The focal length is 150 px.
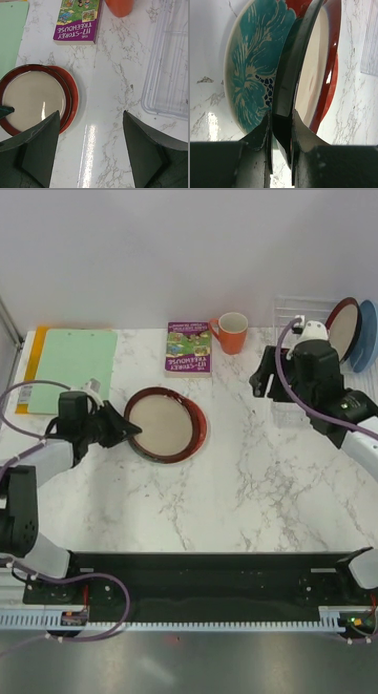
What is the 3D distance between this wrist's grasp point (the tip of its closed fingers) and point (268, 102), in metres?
0.051

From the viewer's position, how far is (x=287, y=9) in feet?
0.628

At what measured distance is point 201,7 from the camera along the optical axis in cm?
14.6

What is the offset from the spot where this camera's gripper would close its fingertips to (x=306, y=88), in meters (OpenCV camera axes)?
(0.033, -0.026, 0.063)

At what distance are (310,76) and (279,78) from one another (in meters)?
0.104

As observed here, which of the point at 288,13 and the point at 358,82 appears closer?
the point at 288,13

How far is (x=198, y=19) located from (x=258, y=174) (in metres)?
0.152

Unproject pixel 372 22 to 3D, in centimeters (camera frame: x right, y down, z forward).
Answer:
(25.5, -20.7, 43.9)

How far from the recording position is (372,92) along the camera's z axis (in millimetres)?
540

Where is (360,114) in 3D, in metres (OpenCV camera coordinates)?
(0.244, 0.065, 0.489)

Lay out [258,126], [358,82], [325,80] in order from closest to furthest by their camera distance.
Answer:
[258,126], [325,80], [358,82]

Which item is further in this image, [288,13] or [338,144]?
[288,13]

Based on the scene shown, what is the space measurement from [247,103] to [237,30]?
82 millimetres

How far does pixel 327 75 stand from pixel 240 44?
147mm

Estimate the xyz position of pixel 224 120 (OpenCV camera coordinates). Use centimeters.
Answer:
(-7.0, 3.2, 18.0)

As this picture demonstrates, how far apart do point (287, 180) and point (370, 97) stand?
0.414 meters

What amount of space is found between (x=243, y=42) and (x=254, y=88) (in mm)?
53

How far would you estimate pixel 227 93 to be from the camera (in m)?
0.174

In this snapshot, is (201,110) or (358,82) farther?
(358,82)

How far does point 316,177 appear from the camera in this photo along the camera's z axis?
3.6cm

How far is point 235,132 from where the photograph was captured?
0.192m

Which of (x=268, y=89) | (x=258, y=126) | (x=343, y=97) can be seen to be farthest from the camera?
(x=343, y=97)

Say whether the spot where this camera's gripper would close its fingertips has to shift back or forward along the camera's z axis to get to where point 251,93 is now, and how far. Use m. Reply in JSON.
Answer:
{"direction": "forward", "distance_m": 0.035}

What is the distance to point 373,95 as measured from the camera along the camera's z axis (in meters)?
0.553

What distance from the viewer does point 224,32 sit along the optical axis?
6.45 inches

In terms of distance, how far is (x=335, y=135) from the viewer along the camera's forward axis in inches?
15.18

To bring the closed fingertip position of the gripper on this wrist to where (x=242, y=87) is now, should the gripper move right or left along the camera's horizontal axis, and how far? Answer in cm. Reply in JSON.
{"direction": "left", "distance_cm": 4.6}
